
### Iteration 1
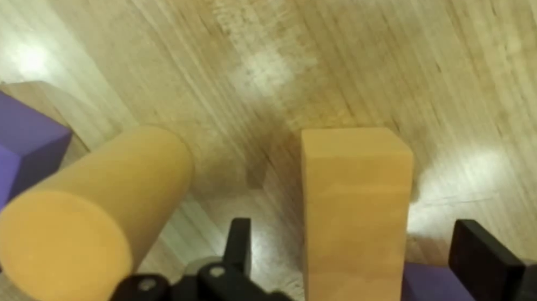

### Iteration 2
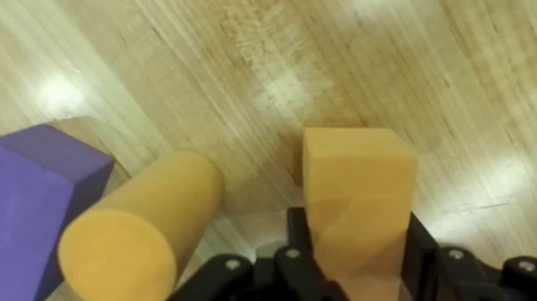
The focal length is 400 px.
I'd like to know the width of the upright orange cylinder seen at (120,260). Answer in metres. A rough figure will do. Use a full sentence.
A gripper closing on the upright orange cylinder seen at (120,260) needs an opening of about 0.04 m.
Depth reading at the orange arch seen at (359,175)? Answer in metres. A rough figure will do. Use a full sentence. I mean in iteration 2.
The z-distance from the camera to the orange arch seen at (359,175) is 0.14 m.
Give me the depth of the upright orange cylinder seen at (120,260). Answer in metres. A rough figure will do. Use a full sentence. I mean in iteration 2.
Measured from the camera, the upright orange cylinder seen at (120,260) is 0.12 m away.
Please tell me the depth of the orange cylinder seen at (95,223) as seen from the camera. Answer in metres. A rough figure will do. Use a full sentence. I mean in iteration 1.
The orange cylinder seen at (95,223) appears at a camera distance of 0.11 m.
